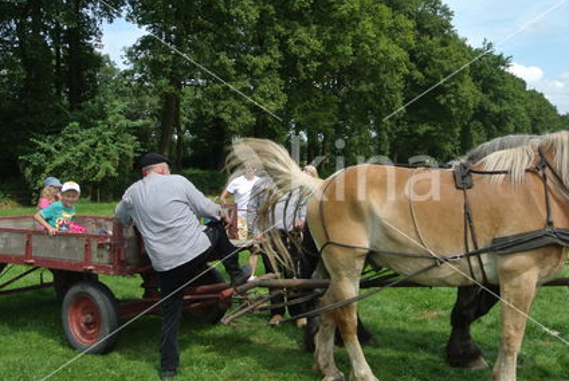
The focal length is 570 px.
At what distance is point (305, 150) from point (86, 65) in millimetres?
13552

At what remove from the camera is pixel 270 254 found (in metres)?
6.00

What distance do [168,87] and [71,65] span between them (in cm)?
772

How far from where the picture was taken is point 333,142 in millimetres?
35254

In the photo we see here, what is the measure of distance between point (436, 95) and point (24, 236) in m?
35.3

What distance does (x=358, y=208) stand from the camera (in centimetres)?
486

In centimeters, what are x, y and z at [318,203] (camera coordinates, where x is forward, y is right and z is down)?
(514, 31, 11)

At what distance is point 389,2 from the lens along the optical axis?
127 feet

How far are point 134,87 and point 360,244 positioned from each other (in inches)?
878

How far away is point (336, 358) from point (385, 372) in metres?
0.66

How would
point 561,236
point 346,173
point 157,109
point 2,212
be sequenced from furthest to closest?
point 157,109
point 2,212
point 346,173
point 561,236

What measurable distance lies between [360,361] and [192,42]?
21309 mm

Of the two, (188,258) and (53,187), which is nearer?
(188,258)

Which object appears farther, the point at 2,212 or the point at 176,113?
the point at 176,113

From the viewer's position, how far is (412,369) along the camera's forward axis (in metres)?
5.35

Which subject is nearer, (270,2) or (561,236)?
(561,236)

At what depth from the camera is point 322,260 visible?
546 centimetres

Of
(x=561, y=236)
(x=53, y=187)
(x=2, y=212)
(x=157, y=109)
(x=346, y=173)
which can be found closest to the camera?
(x=561, y=236)

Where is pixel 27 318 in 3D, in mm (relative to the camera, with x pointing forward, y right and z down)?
(7205, -3063, 1530)

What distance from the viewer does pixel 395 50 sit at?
1248 inches

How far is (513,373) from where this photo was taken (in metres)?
4.30

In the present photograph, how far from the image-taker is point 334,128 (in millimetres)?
34314

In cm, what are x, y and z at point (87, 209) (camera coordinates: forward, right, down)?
(1964, -648, 63)
